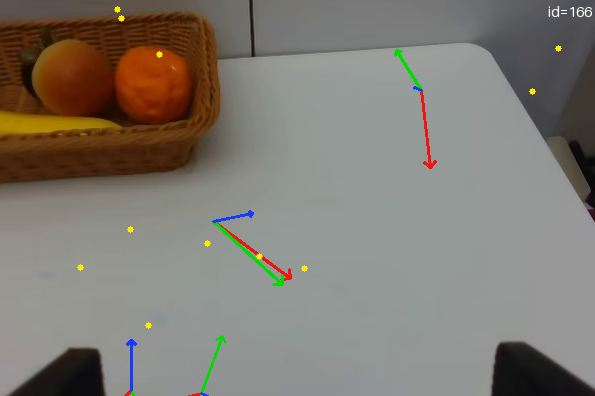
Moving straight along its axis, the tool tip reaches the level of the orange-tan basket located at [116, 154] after 36.4 centimetres.
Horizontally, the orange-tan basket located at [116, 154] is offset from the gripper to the left.
